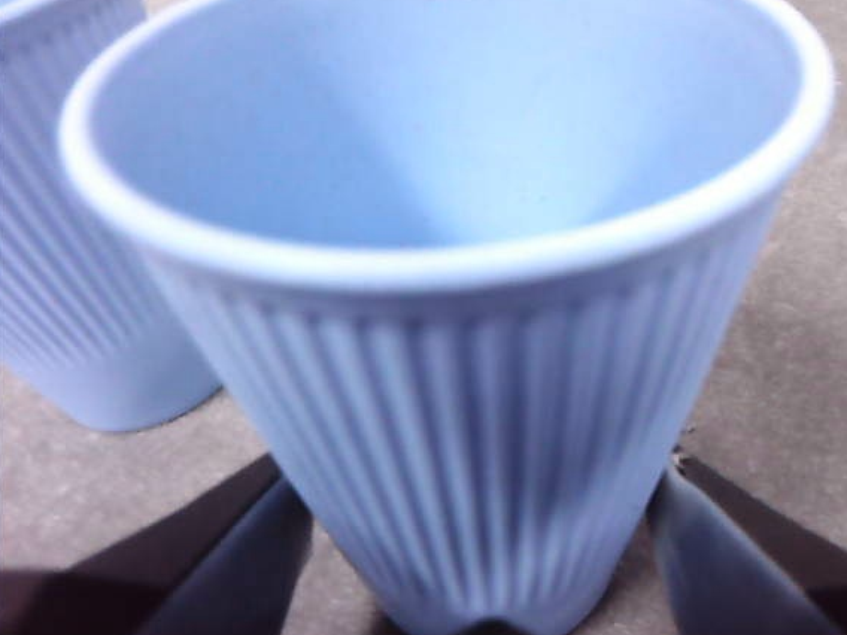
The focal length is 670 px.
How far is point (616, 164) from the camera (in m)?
0.099
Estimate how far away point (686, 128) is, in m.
0.084
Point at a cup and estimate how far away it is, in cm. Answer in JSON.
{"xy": [449, 207], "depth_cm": 11.6}
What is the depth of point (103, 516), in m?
0.169
